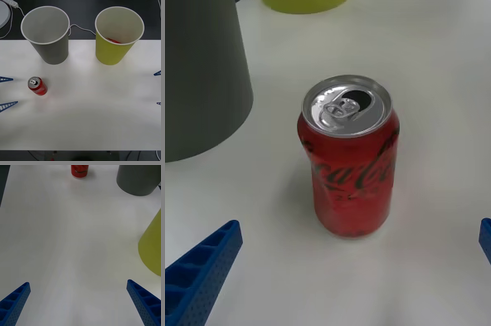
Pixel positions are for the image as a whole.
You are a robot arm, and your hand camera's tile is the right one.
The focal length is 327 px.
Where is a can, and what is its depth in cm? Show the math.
Location: (350, 155)
Edges: (310, 165), (396, 145)
Span in pixels = √((396 - 310)² + (165 - 145)²) = 88 px
Actual span ≈ 5.5 cm
Distance from the camera = focal length · actual span / span in pixels = 327 · 5.5 / 88 = 20.4 cm
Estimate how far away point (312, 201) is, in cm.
29.6
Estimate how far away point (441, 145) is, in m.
0.34
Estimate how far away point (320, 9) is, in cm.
53.2
